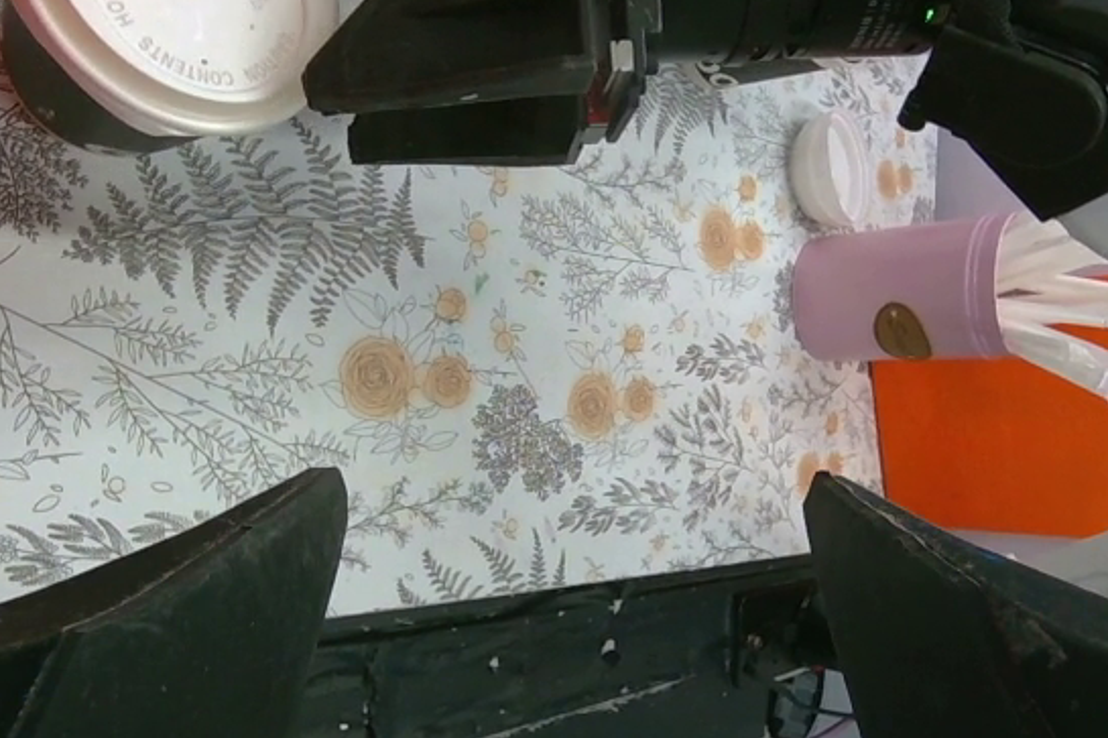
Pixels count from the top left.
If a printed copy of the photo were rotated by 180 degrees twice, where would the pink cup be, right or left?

right

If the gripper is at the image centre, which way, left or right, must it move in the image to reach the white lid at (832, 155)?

right

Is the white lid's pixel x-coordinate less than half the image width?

no

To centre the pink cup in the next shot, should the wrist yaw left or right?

right

